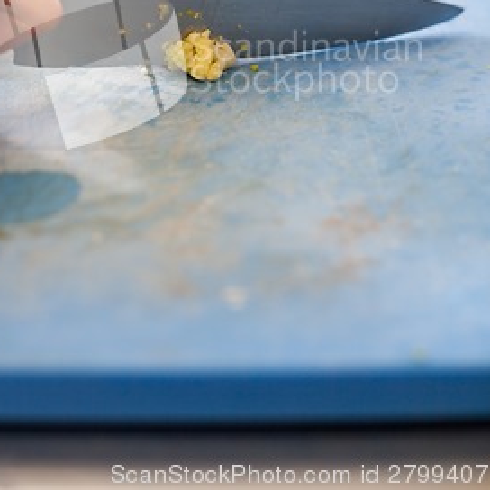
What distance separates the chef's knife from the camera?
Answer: Estimated at 34.6 inches.
